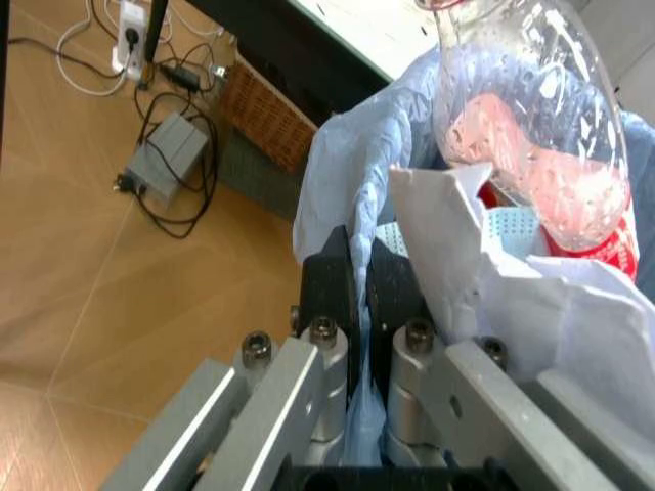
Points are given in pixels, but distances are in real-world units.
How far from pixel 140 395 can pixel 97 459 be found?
11.5 cm

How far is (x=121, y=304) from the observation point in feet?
2.602

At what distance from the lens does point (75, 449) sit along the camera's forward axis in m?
0.644

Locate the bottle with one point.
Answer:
[527, 123]

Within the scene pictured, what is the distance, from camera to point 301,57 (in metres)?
0.251

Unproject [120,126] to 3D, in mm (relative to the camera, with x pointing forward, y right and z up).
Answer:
(995, -620, 274)

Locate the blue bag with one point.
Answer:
(348, 173)

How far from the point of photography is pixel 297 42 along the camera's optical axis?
24.3 centimetres

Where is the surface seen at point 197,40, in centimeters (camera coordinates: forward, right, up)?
(131.7, -51.3, 61.9)

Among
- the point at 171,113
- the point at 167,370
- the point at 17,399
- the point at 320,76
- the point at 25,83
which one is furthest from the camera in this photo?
the point at 171,113

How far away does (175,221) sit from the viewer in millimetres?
959

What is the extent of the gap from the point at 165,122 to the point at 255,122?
0.285m

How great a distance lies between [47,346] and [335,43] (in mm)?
786

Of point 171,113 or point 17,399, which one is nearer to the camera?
point 17,399

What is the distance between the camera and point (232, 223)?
1.059 metres

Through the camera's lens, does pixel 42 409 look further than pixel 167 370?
No

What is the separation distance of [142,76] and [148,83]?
0.034m

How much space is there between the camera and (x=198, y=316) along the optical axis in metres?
0.879

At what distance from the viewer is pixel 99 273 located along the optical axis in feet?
2.618
